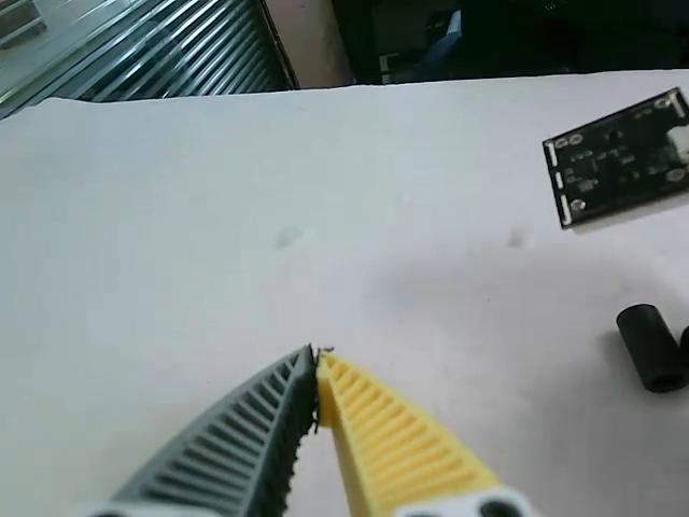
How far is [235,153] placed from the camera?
400 millimetres

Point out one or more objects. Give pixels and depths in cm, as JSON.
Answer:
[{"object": "black sleeve", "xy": [651, 347], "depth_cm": 20.1}]

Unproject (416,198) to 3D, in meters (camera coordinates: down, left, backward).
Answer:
(-0.041, -0.046, -0.318)

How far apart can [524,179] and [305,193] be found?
0.483 ft

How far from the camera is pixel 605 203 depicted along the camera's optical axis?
15.7 cm

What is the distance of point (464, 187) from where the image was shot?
1.041ft

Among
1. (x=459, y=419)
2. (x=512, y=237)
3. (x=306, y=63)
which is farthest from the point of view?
(x=306, y=63)

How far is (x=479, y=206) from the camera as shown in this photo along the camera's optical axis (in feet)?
0.990

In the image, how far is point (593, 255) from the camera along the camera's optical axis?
0.258 m

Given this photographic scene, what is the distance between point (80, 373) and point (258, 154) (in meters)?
0.209

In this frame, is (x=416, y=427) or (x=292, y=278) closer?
(x=416, y=427)

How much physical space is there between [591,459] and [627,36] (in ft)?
1.306

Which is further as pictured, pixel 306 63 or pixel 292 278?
pixel 306 63

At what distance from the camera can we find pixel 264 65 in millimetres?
1225

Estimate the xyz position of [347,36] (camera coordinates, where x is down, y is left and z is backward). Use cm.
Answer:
(-74.1, -0.5, -160.8)

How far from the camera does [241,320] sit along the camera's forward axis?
0.883ft

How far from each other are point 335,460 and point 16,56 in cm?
78.2

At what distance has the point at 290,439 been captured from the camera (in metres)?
0.103
